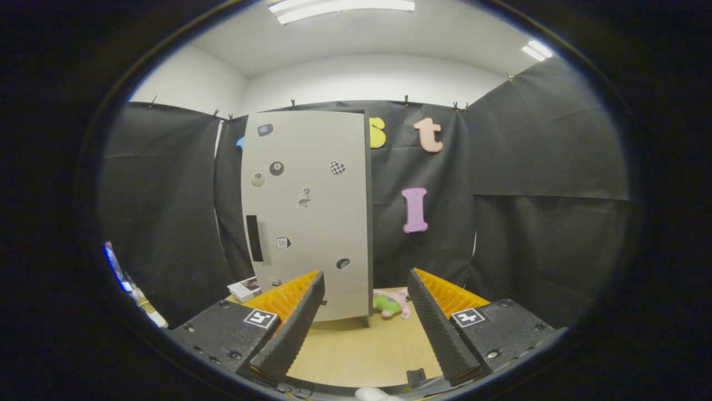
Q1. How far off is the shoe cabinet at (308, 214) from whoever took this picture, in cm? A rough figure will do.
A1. 50 cm, roughly.

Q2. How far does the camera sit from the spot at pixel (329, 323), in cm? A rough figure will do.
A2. The depth is 66 cm.

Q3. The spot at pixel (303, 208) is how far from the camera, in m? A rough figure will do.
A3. It's roughly 0.49 m from the lens.

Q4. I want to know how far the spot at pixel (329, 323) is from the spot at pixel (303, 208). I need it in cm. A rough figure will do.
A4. Roughly 67 cm.

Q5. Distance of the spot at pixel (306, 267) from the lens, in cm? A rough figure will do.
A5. Close to 50 cm.

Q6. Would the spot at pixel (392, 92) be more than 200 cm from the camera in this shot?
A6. no

